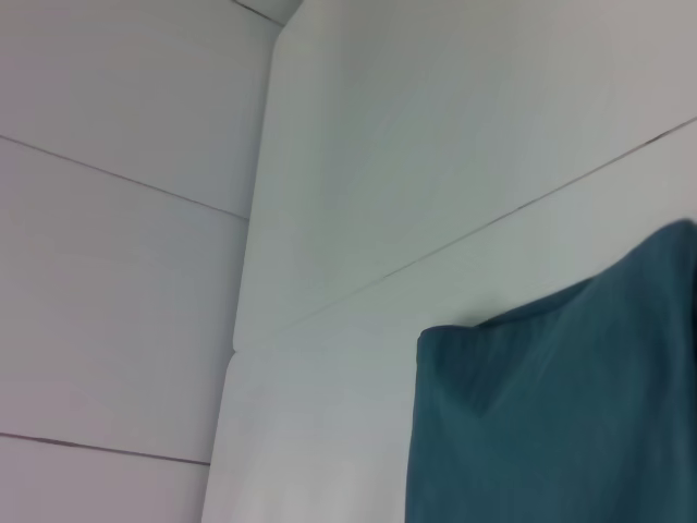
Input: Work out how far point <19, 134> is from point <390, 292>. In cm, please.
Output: roughly 61.2 centimetres
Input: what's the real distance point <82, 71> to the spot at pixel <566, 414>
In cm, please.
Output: roughly 87.2 centimetres
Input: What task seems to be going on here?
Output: Possibly handling or folding cloth
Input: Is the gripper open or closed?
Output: Can't tell; no gripper is visible
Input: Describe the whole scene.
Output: A piece of dark teal fabric lies at the lower right on a smooth white surface. The white surface has a thin seam running across it. To the left, past its edge, are pale panels or tiles separated by thin dark lines.
